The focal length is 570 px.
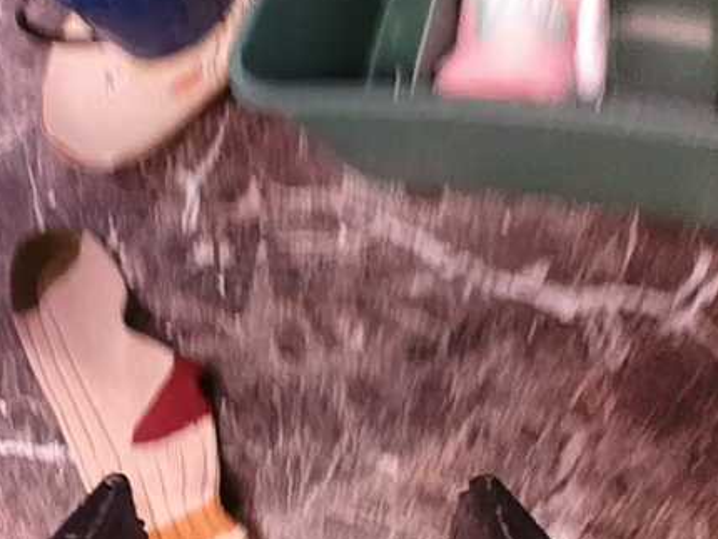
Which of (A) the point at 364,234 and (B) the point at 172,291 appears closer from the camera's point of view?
(A) the point at 364,234

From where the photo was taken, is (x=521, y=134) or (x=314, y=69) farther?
(x=314, y=69)

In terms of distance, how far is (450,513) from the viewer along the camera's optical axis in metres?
0.195

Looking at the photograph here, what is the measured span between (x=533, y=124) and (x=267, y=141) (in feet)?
0.548

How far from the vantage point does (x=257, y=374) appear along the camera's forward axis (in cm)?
24.1

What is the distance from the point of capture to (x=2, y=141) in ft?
1.274

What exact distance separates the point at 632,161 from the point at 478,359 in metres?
0.092

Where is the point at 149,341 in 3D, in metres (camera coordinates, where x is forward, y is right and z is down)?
(0.268, -0.103, 0.035)

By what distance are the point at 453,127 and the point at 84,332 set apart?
0.227 metres

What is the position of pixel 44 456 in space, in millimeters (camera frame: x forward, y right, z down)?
(272, -174, 103)

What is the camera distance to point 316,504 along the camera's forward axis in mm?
213

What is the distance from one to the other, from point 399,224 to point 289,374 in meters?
0.078

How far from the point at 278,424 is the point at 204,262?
8.9 centimetres

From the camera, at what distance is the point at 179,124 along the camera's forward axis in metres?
0.276

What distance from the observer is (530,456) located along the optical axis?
0.191m

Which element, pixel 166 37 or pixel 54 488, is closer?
pixel 54 488

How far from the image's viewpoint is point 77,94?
337mm

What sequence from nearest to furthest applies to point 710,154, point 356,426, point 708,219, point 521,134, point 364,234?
point 710,154 < point 521,134 < point 708,219 < point 356,426 < point 364,234

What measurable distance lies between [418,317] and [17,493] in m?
0.250

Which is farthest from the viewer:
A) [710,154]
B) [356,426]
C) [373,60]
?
[373,60]

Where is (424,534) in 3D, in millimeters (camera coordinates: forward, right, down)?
(195, 26, 97)

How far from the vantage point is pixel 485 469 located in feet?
0.641

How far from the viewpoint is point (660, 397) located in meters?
0.181
